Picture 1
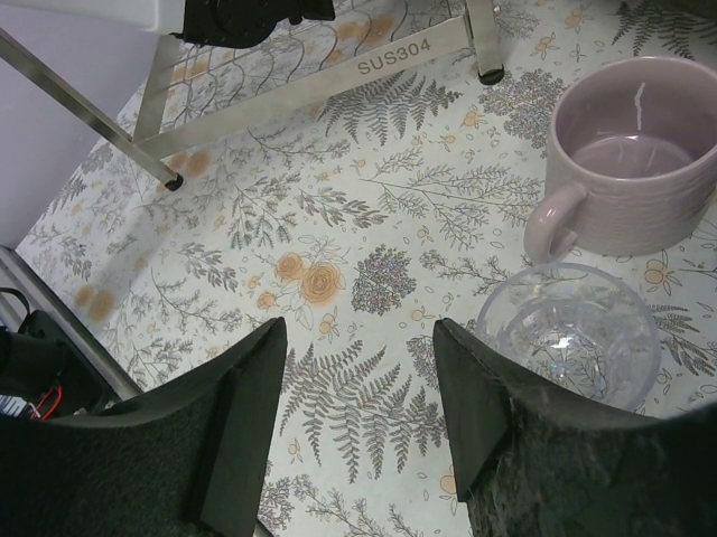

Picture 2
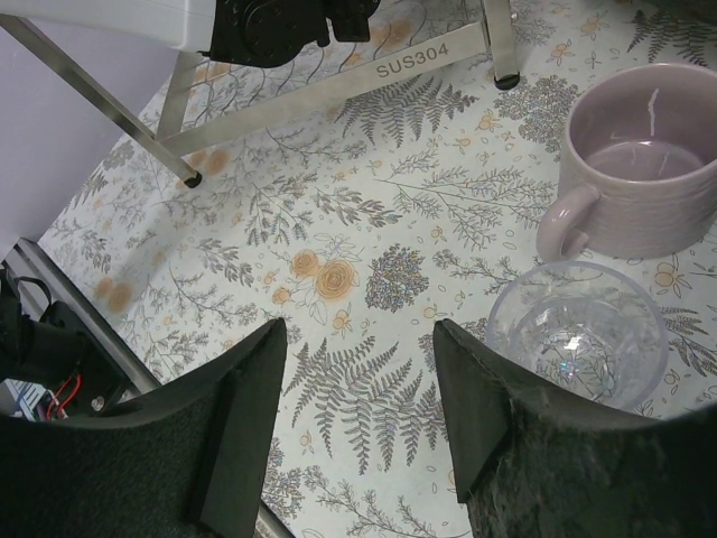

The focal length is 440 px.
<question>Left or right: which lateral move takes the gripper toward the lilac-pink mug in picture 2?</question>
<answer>Right.</answer>
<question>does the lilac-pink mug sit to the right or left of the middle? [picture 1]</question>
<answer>Right.</answer>
